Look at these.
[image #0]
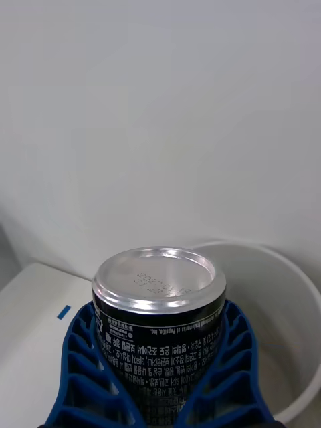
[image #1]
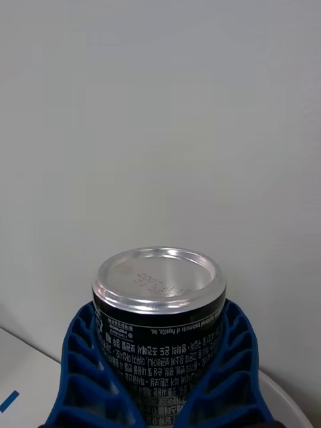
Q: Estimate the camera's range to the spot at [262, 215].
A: roughly 18.8 cm
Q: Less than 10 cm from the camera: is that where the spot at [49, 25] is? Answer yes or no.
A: no
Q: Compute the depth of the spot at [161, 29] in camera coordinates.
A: roughly 17.4 cm
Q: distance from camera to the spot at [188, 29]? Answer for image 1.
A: roughly 16.7 cm
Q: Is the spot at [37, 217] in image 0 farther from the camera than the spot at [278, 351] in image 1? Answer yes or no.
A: yes
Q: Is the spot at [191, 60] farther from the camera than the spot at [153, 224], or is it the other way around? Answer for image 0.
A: the spot at [153, 224]
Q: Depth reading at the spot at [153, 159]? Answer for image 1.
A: roughly 21.7 cm
